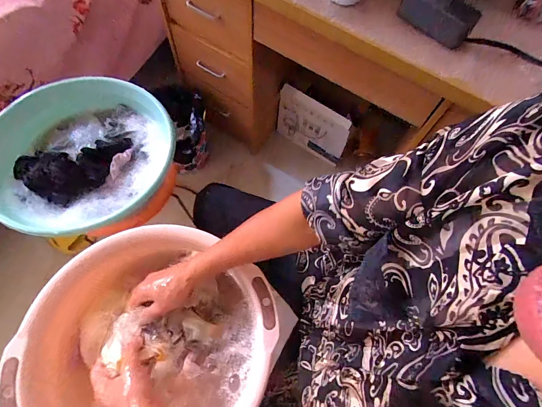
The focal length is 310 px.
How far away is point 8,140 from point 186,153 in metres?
0.500

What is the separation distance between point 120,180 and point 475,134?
633 millimetres

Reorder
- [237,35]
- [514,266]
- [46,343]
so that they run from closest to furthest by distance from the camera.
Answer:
[514,266]
[46,343]
[237,35]

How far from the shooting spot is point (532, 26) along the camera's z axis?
60.7cm

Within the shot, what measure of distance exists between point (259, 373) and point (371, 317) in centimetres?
27.0

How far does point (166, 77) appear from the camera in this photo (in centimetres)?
107.5

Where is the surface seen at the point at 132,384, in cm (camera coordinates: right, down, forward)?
(-18.9, 24.8, 44.3)

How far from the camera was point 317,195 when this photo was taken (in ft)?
1.278

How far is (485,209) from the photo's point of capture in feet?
0.697

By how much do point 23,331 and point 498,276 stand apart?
0.611 m

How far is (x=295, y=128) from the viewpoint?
1.243 meters

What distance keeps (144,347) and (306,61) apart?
2.241ft

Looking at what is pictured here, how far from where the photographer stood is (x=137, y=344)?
505 mm

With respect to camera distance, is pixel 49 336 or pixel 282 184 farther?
pixel 282 184

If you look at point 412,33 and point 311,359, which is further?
point 412,33

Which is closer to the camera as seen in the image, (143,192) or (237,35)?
(143,192)

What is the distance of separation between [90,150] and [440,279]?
67.6cm

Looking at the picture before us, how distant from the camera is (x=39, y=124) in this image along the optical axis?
0.653 meters

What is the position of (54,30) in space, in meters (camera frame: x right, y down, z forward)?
(-0.571, -0.459, 0.834)

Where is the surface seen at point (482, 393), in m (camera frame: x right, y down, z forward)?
(0.133, 0.119, 0.189)

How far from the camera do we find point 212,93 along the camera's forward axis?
1.088 meters

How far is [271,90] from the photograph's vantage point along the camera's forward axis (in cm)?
108.6

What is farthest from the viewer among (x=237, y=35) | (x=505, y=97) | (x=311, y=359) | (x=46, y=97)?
(x=237, y=35)
